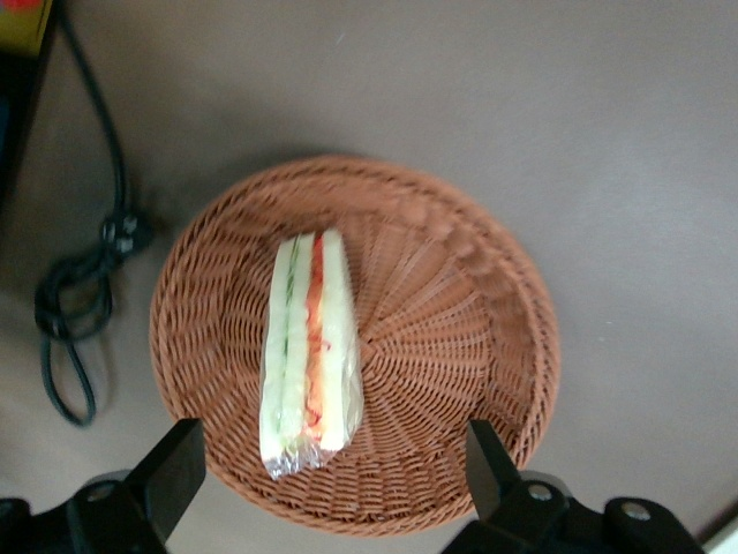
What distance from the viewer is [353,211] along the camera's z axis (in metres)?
0.328

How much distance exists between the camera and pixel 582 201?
0.317 metres

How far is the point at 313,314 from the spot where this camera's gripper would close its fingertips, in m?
0.130

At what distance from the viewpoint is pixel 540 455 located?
0.382m

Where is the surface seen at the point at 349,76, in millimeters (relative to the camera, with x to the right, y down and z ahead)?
(-15, -144, 312)

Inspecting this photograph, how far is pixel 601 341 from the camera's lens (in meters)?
0.346

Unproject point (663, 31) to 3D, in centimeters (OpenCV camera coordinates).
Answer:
(18.5, -15.9, 28.2)

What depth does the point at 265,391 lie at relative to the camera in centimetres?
27.0

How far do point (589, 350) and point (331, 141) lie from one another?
25.5 centimetres

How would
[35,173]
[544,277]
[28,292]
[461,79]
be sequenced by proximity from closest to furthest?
[461,79], [544,277], [35,173], [28,292]

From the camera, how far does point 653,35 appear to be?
28.3cm

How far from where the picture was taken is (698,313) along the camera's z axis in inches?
13.02

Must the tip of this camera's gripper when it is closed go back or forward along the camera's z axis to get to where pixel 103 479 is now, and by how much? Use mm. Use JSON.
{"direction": "back", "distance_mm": 55}

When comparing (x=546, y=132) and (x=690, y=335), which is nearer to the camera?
(x=546, y=132)

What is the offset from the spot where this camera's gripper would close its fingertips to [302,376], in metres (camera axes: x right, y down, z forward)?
(-0.030, 0.004, 0.105)

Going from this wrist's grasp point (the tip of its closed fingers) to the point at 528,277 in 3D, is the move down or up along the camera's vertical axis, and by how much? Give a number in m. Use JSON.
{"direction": "up", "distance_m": 0.056}

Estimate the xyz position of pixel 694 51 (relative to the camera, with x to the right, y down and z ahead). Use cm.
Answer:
(20.5, -14.7, 28.3)

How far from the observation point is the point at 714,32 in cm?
27.9

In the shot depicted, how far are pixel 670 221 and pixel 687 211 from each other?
1.2 centimetres

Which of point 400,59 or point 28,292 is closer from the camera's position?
point 400,59

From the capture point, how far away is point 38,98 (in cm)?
34.3

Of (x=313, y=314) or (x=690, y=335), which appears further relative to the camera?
(x=690, y=335)

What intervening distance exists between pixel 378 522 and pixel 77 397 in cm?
30.7

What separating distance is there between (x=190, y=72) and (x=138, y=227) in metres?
0.122

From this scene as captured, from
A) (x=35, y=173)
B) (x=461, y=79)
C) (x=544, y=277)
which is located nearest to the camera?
(x=461, y=79)

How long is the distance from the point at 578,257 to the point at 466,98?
5.55 inches

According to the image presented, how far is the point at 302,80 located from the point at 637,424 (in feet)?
1.228
